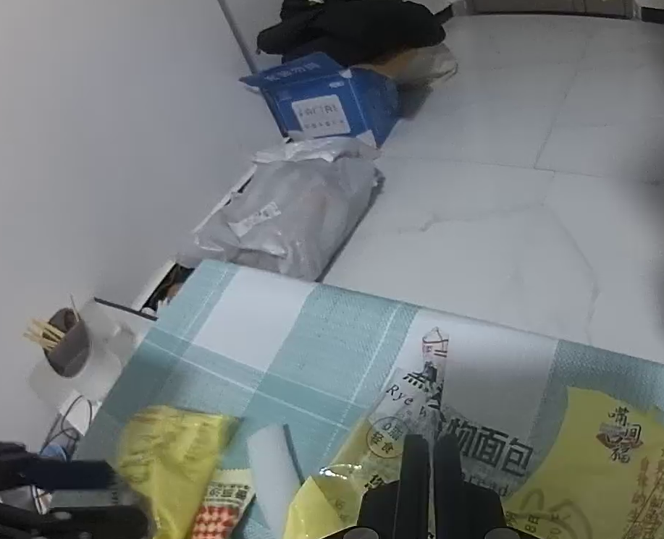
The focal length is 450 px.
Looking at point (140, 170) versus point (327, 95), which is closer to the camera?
point (140, 170)

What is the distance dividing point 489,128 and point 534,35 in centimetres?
86.9

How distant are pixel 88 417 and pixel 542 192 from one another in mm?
1046

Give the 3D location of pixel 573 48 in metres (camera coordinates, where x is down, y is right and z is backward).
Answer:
(-0.896, 0.854, -1.384)

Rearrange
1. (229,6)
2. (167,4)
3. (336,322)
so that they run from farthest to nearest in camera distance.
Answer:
(229,6), (167,4), (336,322)

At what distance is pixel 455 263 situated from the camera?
82.8 cm

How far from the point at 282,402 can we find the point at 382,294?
628 millimetres

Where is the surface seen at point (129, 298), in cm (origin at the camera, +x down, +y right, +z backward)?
(5.3, -49.5, -100.7)

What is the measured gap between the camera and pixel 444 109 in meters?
1.29

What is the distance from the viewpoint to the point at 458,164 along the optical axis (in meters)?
1.05

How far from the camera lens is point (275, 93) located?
1.20m

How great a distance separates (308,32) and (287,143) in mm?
374

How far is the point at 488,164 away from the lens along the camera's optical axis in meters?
1.01

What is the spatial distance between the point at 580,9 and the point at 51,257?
90.59 inches

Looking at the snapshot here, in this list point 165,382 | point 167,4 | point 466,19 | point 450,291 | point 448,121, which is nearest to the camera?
point 165,382

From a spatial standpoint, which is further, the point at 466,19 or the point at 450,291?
the point at 466,19

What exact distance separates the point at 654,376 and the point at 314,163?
96.5 centimetres

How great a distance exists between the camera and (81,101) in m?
0.83

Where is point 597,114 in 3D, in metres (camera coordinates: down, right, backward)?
(-0.456, 0.694, -1.018)

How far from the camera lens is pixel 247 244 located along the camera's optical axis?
891 mm

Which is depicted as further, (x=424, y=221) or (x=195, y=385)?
(x=424, y=221)

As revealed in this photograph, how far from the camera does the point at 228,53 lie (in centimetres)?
109.6

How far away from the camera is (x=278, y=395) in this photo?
234 mm
